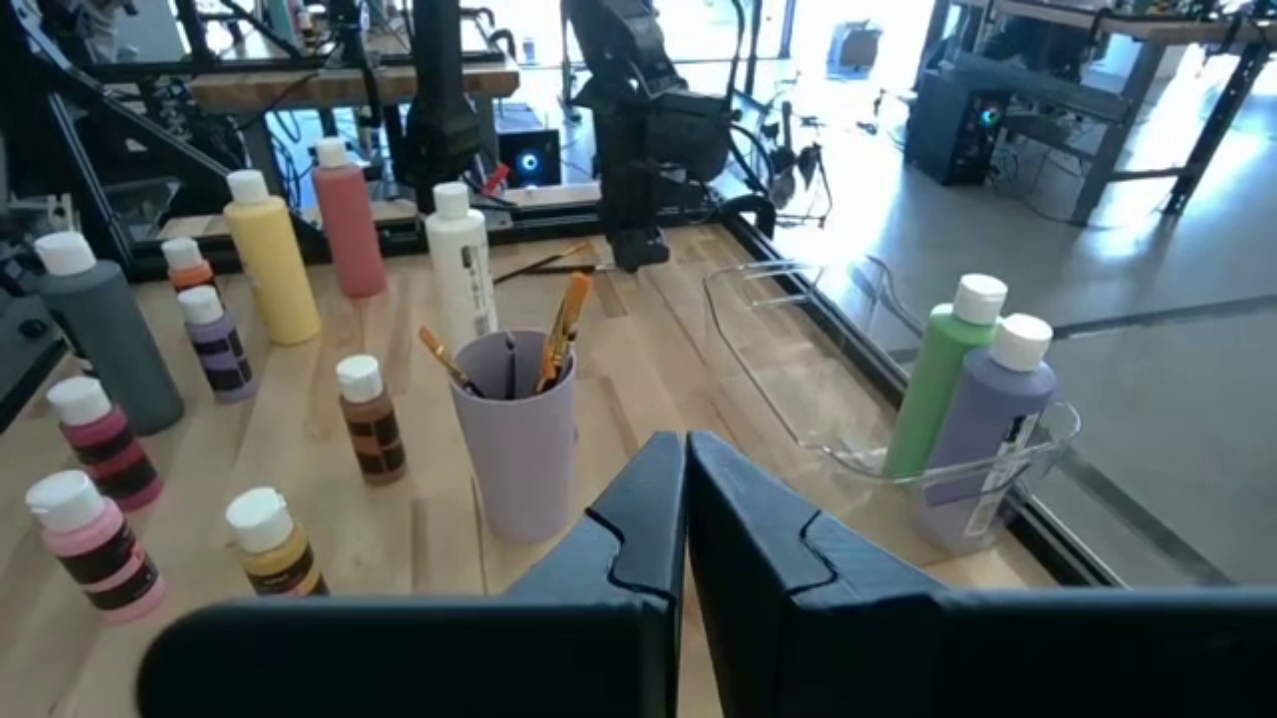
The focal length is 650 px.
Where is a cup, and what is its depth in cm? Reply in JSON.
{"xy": [515, 429], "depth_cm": 37.7}
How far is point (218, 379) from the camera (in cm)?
53.6
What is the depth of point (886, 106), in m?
4.17
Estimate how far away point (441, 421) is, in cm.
53.9
